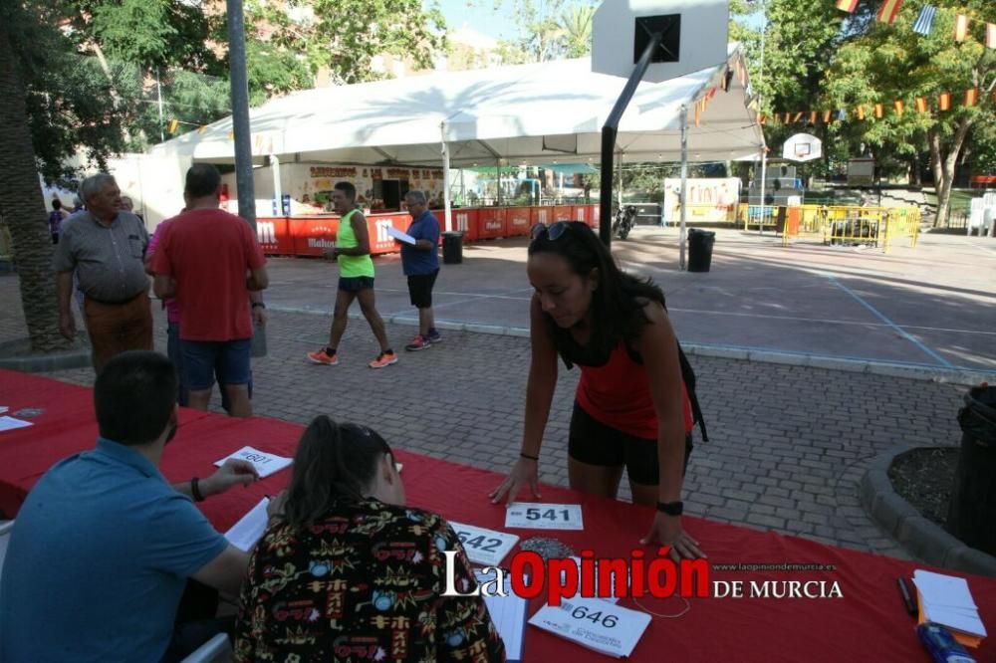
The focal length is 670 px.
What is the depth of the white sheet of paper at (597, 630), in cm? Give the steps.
Opposite edges: (541, 607), (639, 641)
Actual size: about 27.5 cm
Apparent size = sqrt((639 - 541)^2 + (641 - 607)^2) = 104 px
Distance from the camera = focal length * actual size / apparent size = 670 * 27.5 / 104 = 177.2 cm
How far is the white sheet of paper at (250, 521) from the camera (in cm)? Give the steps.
Opposite edges: (227, 540), (269, 500)
Actual size: about 19.6 cm
Apparent size = sqrt((269 - 227)^2 + (540 - 500)^2) = 58 px
Distance from the camera = focal length * actual size / apparent size = 670 * 19.6 / 58 = 226.4 cm
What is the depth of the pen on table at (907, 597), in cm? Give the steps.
Opposite edges: (901, 576), (915, 618)
Actual size: about 12.1 cm
Apparent size = sqrt((915 - 901)^2 + (618 - 576)^2) = 44 px
Distance from the camera = focal length * actual size / apparent size = 670 * 12.1 / 44 = 184.2 cm
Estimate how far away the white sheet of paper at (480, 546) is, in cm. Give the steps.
Opposite edges: (449, 522), (519, 537)
Actual size: about 23.1 cm
Apparent size = sqrt((519 - 449)^2 + (537 - 522)^2) = 72 px
Distance from the camera = focal length * actual size / apparent size = 670 * 23.1 / 72 = 215.0 cm
